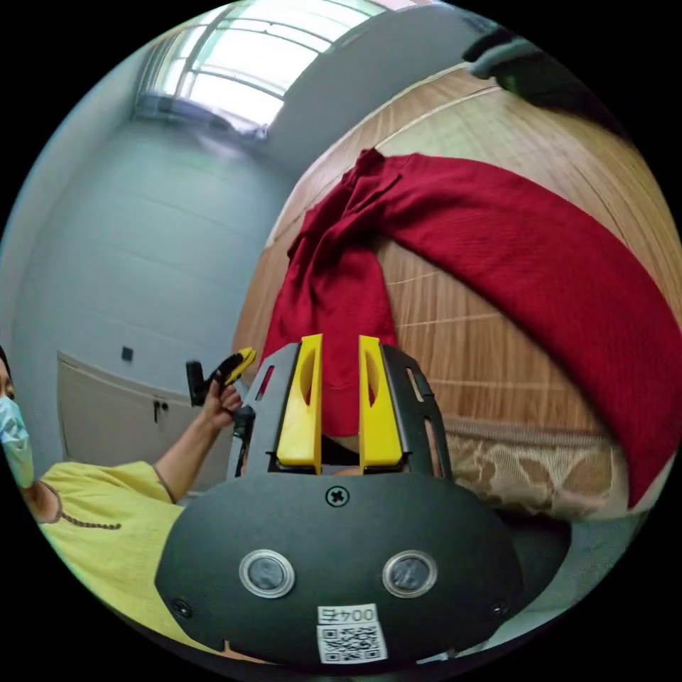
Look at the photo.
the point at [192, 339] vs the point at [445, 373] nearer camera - The point at [445, 373].
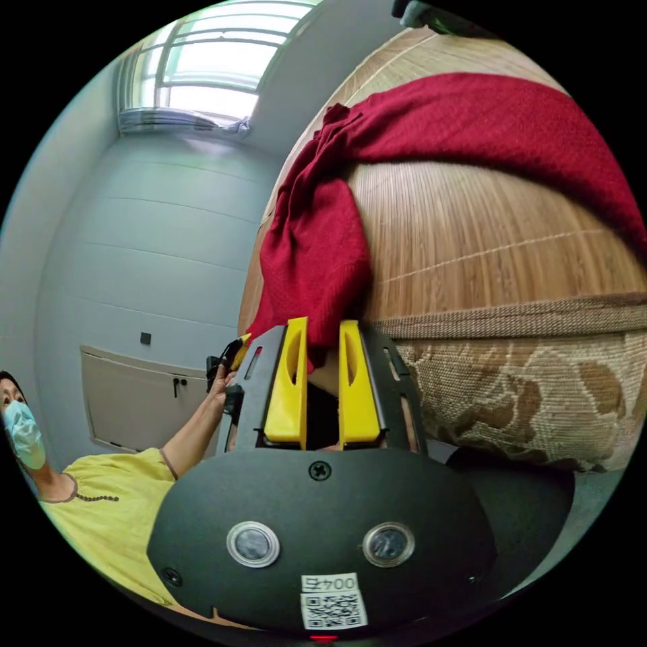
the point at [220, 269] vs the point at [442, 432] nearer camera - The point at [442, 432].
